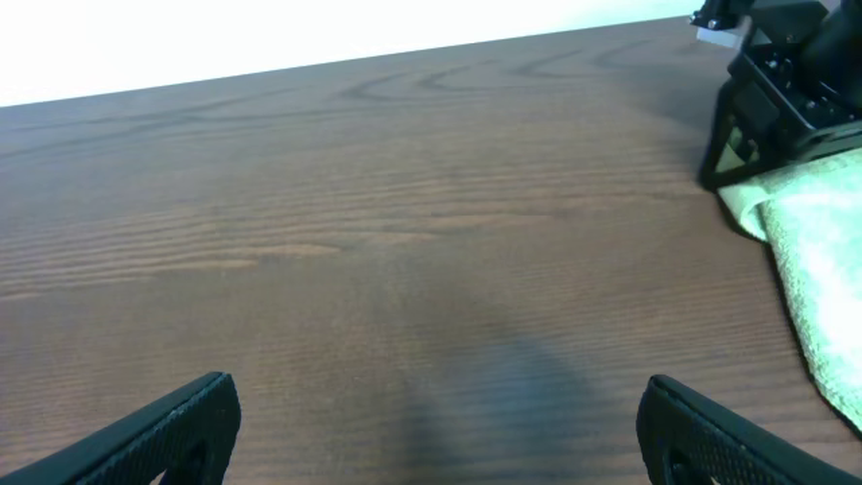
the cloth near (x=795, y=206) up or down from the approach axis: down
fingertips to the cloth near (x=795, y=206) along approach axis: 0.198 m
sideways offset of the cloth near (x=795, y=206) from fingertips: 0.239 m right
